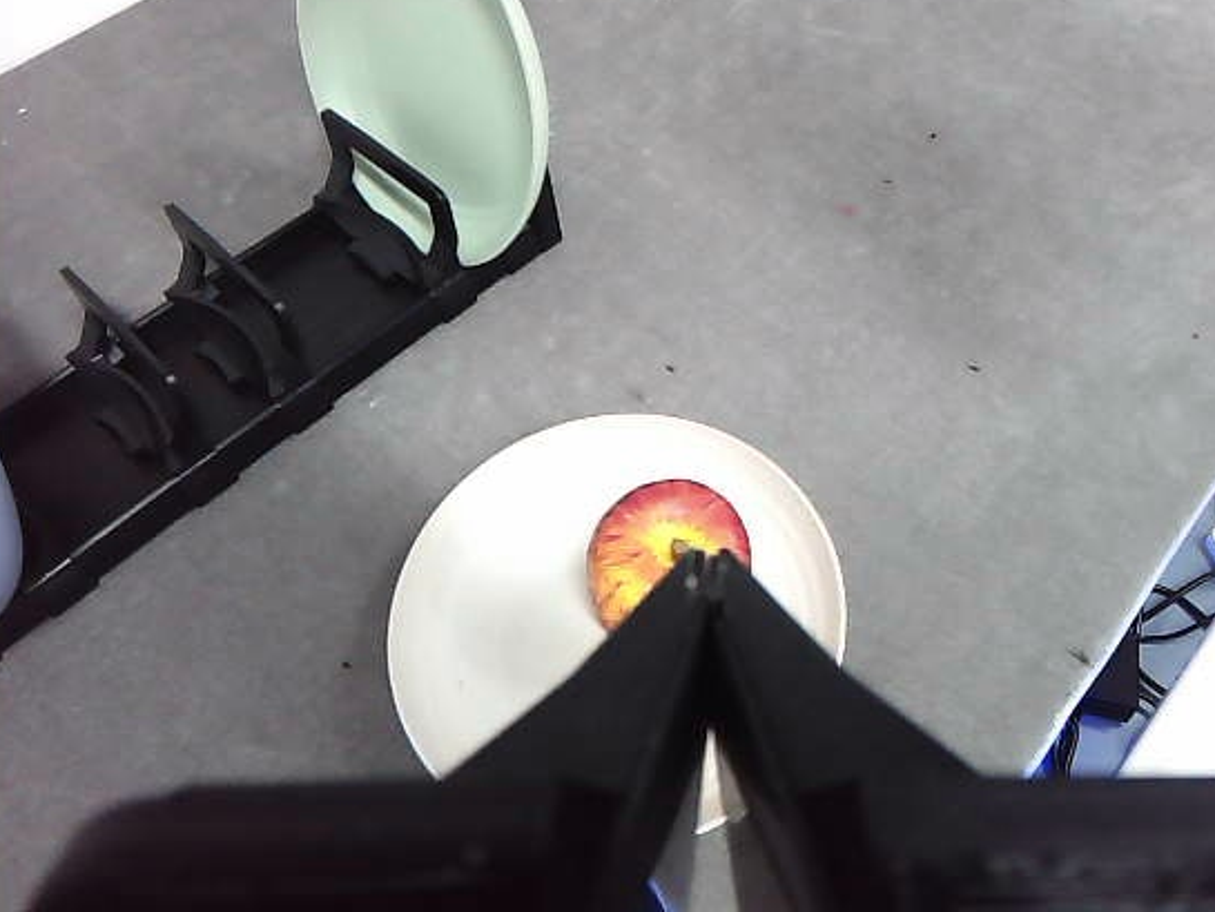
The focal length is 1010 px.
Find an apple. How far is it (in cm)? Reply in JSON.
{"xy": [663, 520], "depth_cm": 47.5}
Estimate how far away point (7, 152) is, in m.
0.67
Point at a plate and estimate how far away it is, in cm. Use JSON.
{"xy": [415, 32], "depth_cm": 55.7}
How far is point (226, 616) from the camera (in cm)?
47.6
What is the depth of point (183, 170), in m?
0.65
